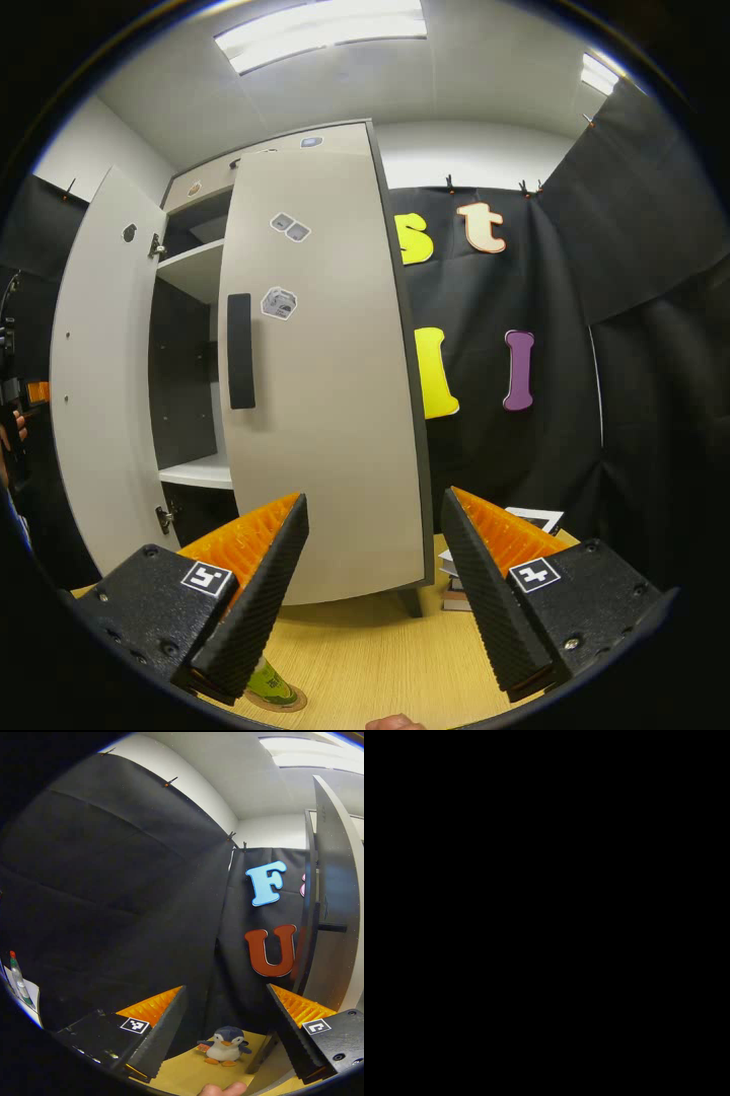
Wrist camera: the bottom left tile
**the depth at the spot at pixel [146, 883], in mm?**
645

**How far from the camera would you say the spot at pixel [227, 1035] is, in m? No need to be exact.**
0.41

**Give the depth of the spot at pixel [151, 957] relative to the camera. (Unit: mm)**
685

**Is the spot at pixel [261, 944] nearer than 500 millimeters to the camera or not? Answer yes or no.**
No

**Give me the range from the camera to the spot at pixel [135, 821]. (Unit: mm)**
525

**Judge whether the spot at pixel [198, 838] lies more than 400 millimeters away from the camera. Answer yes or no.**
Yes

